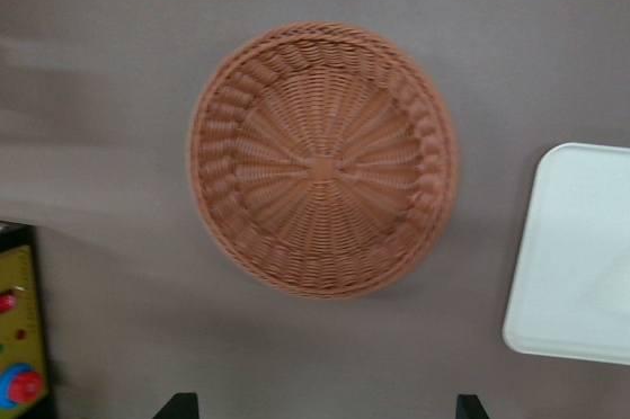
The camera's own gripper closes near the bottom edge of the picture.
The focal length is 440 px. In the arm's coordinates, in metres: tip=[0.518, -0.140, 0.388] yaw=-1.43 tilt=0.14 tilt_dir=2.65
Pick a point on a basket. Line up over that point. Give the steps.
Basket: pixel (324, 152)
Where the gripper would land: (378, 216)
Error right in the picture ≈ -0.063 m
Error up in the picture ≈ 0.075 m
Picture right, in the arm's axes = (cos(yaw), sin(yaw)) = (cos(-1.43), sin(-1.43)) = (0.140, -0.990)
Picture up, in the arm's axes = (-sin(yaw), cos(yaw)) = (0.990, 0.140)
Move = error right × picture right + error up × picture up = -0.063 × (0.140, -0.990) + 0.075 × (0.990, 0.140) = (0.065, 0.073) m
Target = tip + move = (0.518, -0.140) + (0.065, 0.073) = (0.583, -0.067) m
Distance to move = √(0.065² + 0.073²) = 0.098 m
Already lined up (within 0.02 m)? 0.098 ≥ 0.02, so no
